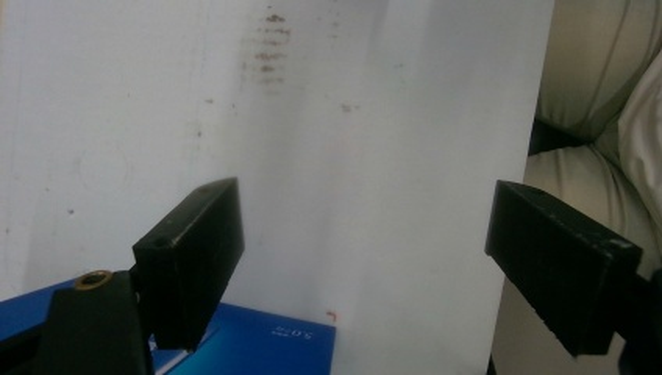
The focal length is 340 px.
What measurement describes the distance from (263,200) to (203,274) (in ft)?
0.75

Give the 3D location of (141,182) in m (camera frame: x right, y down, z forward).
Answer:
(-0.177, -0.005, 0.316)

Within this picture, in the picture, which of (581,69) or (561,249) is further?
(581,69)

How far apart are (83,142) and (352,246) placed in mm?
272

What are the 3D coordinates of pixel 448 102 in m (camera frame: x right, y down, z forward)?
(0.104, -0.073, 0.293)

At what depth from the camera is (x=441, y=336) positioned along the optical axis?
29.9 cm

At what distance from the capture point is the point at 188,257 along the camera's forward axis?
0.07 m

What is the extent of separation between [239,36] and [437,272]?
0.28 meters

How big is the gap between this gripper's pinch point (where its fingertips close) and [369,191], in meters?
0.19

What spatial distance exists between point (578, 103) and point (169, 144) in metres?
0.48

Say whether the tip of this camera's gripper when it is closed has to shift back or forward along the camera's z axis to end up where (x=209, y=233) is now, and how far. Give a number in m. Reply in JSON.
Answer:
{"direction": "back", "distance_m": 0.028}

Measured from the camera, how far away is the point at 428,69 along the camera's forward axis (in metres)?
0.29

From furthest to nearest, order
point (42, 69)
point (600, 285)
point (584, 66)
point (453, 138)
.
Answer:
point (584, 66) > point (42, 69) > point (453, 138) > point (600, 285)

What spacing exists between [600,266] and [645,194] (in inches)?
16.40

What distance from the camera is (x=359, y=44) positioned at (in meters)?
0.30

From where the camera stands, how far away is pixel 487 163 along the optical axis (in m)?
0.29

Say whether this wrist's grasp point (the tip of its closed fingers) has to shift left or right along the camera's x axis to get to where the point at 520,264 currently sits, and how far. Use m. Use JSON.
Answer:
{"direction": "right", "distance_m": 0.040}

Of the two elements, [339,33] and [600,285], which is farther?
[339,33]

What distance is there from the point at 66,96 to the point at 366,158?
291 mm

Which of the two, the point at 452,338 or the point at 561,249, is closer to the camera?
the point at 561,249

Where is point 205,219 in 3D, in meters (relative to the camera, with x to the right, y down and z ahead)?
(-0.030, 0.008, 0.083)

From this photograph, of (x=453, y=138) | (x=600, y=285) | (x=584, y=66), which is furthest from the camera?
(x=584, y=66)

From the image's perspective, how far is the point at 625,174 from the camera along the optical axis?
1.267 feet

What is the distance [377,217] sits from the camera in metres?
0.30

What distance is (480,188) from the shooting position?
29.3 centimetres

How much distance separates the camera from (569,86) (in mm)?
413

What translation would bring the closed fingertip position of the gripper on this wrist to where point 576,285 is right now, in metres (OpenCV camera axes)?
(0.042, 0.014, -0.042)
